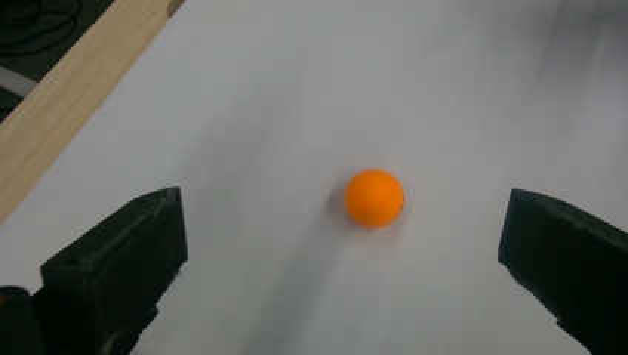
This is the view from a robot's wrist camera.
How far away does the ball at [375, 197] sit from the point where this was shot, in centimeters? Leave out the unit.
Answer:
21
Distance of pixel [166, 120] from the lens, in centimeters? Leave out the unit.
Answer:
28
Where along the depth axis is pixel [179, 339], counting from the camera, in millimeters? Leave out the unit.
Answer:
218
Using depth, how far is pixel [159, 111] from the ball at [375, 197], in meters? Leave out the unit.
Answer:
0.21
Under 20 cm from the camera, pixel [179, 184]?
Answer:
no
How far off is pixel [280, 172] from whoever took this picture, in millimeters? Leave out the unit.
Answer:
259
